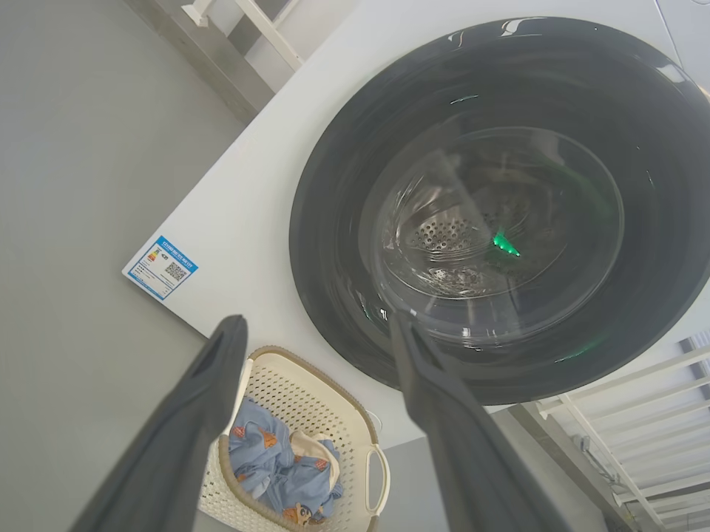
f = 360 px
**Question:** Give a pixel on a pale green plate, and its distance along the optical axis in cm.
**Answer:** No pale green plate visible

**Question:** depth check: point (126, 123) vs point (325, 295), which is farther
**Answer:** Point (126, 123)

**Question:** How far from the camera would you say the white slatted rack at pixel (669, 414) is (cm)?
**Answer:** About 152.8 centimeters

